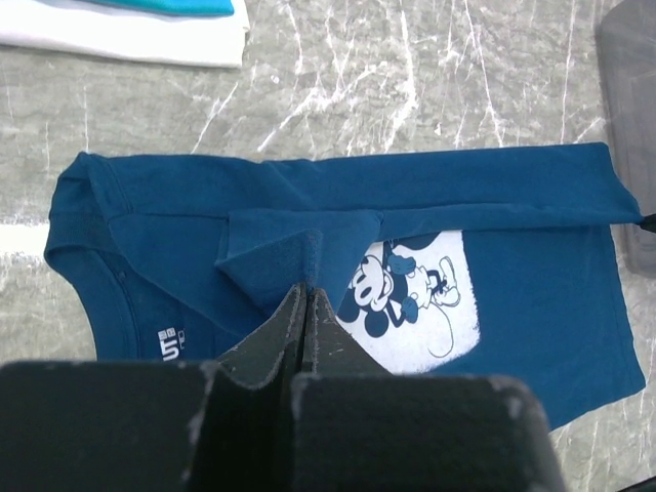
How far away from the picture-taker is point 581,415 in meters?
0.471

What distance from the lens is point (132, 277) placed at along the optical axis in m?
0.269

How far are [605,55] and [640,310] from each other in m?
0.366

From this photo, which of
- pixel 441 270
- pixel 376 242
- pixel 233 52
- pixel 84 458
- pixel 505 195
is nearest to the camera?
pixel 84 458

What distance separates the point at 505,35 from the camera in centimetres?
48.1

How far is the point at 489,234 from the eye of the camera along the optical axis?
0.428 meters

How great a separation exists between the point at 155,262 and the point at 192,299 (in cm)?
3.5

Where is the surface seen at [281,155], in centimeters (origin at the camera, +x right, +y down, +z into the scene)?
(-3.8, -7.8, 33.5)

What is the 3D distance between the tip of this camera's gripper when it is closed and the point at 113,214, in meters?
0.183

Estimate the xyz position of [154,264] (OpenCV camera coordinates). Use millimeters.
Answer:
(-117, 11, 273)

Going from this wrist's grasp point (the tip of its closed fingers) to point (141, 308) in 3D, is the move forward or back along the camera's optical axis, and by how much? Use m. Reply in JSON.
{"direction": "forward", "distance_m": 0.121}

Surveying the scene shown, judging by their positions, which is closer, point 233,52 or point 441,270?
point 233,52

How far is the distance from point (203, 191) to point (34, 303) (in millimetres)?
129

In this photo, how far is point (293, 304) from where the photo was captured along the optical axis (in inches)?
4.76

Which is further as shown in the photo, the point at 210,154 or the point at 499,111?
the point at 499,111

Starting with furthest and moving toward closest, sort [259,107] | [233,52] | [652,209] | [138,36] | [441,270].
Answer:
[652,209] → [441,270] → [259,107] → [233,52] → [138,36]

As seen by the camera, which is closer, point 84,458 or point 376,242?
point 84,458

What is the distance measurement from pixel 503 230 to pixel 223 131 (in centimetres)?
30.9

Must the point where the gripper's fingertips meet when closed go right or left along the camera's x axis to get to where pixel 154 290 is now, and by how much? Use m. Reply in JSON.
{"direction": "left", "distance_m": 0.112}

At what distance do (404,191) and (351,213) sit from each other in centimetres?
7.3

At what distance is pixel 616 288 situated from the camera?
1.721ft

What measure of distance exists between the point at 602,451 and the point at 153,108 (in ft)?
1.999

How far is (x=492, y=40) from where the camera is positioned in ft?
1.539

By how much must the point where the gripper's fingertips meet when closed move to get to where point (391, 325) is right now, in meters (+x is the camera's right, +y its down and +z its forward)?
(0.064, 0.052, 0.214)

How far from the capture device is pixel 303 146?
13.60 inches

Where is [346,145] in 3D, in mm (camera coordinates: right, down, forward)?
(19, -94, 364)

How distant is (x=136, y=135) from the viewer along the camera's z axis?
28.7 centimetres
